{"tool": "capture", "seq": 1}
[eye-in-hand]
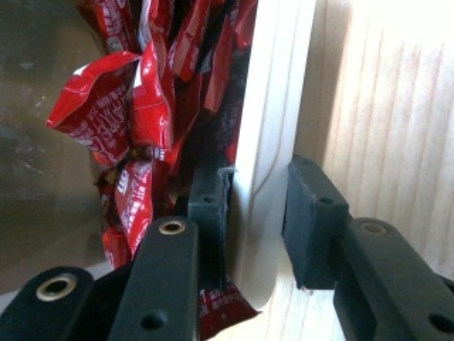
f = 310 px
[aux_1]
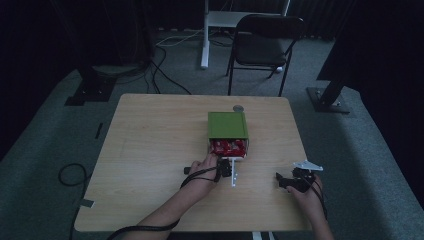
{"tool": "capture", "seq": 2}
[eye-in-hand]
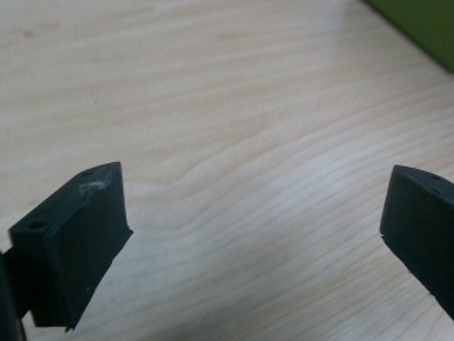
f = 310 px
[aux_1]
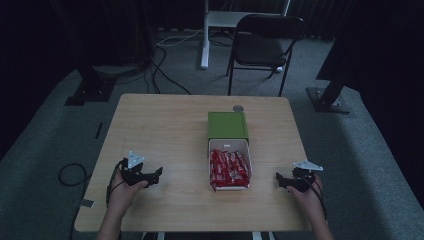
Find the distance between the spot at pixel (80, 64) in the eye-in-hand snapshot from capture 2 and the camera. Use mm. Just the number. 207
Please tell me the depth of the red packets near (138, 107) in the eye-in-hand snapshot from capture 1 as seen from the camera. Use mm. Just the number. 92
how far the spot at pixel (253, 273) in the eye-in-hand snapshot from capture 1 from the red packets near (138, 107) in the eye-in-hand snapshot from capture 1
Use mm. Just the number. 60
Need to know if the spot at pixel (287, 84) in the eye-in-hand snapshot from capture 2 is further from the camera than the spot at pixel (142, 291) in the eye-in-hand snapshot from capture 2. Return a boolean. true
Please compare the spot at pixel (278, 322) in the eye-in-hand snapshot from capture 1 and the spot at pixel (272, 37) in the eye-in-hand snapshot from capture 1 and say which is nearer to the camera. spot at pixel (272, 37) in the eye-in-hand snapshot from capture 1
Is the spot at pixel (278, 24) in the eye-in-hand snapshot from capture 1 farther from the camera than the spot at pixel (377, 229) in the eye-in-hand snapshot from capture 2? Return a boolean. false
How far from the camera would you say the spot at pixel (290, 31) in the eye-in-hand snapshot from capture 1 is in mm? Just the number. 85
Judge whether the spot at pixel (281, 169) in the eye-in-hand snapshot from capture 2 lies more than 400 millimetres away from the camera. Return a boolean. false
